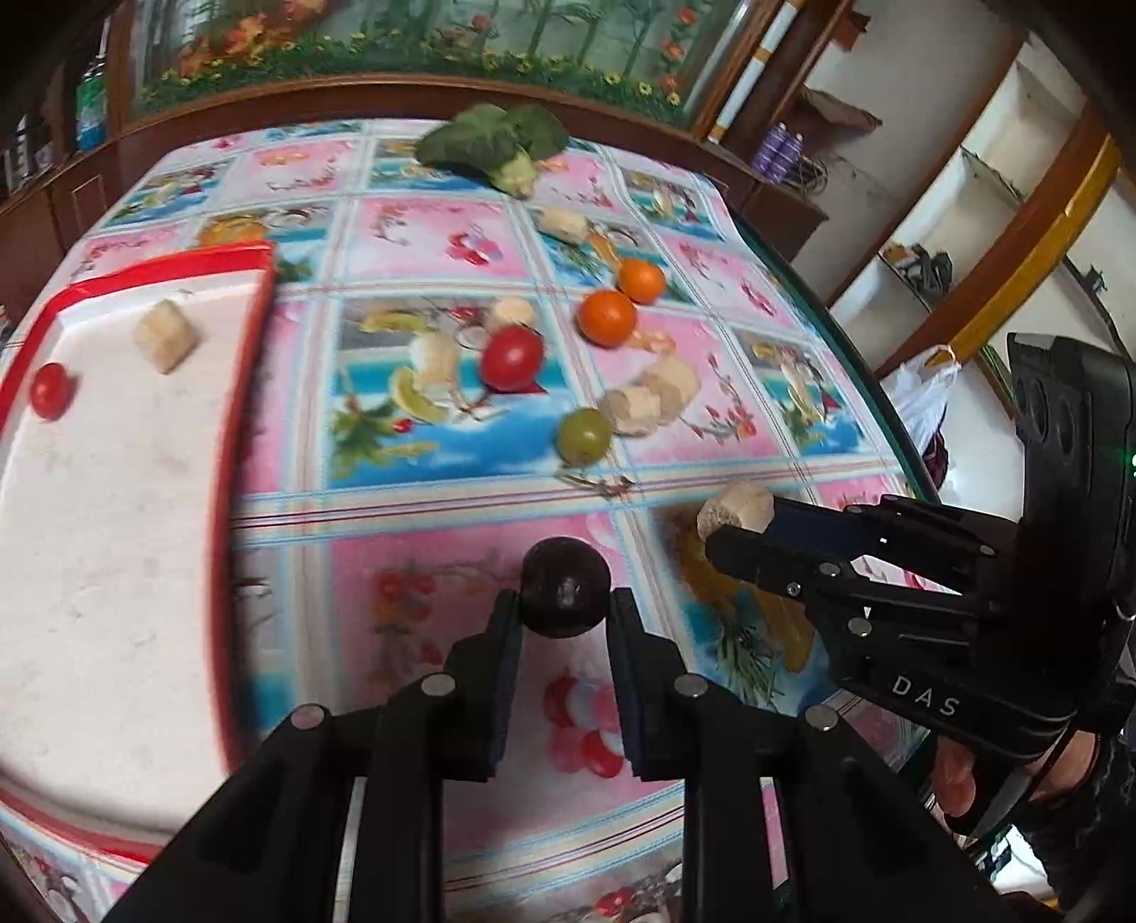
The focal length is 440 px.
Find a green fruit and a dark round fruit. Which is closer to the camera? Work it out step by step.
Green fruit: at (586, 431), depth ≈ 18.7 cm
Dark round fruit: at (566, 578), depth ≈ 10.9 cm
Compare the depths: 10.9 < 18.7
Closer: dark round fruit
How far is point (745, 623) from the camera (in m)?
0.189
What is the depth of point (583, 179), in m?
0.396
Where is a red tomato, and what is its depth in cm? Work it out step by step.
Location: (510, 360)
Endpoints: (497, 391), (526, 326)
Apparent span = √((526 - 497)² + (391 - 326)²) = 71 px
Real span ≈ 3.4 cm
Depth = focal length · real span / apparent span = 440 · 3.4 / 71 = 21.1 cm
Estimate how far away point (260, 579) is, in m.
0.132
